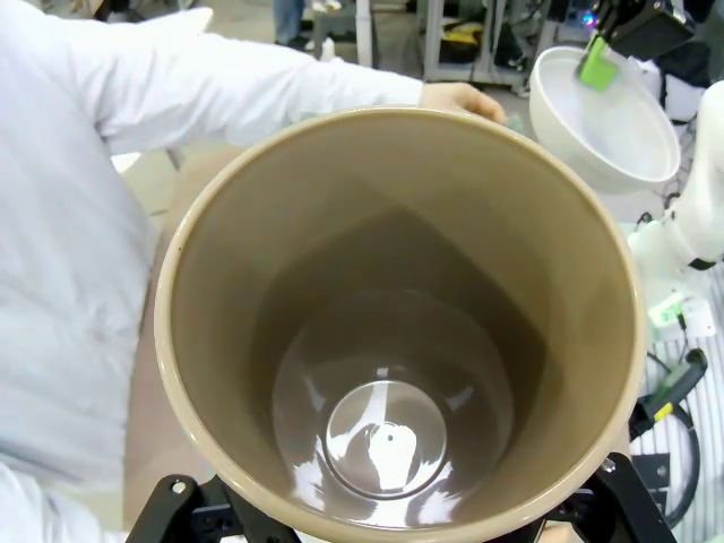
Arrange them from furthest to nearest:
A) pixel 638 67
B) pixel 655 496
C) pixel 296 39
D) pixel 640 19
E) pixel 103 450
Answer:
pixel 296 39 > pixel 638 67 > pixel 655 496 > pixel 103 450 > pixel 640 19

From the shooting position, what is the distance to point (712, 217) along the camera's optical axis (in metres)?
0.415

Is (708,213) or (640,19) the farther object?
(708,213)

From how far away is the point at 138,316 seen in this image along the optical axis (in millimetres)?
470

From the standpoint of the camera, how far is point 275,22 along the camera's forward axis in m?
2.102

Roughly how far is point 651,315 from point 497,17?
164.8cm

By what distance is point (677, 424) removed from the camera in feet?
1.767

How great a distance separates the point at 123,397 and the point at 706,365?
89.2cm

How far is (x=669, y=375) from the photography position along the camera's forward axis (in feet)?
1.811

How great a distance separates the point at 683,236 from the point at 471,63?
173.3cm

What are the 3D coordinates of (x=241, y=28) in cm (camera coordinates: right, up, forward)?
(-87.2, 182.1, 230.7)

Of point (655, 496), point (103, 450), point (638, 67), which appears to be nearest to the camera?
point (103, 450)

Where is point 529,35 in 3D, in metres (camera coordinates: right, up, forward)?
(0.933, 1.495, 1.910)

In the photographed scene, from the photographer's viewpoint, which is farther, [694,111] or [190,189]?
[694,111]

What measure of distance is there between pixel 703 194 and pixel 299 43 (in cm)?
237.3

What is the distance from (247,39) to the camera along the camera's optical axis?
88.14 inches

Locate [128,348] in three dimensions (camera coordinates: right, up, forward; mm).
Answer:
(-295, -67, 441)

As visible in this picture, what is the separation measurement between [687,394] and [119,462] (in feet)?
2.771

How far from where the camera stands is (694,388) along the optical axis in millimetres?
565

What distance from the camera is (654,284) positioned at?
569mm

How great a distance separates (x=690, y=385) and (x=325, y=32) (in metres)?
1.989

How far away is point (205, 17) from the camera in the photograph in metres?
0.831

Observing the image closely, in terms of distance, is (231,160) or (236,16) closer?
(231,160)
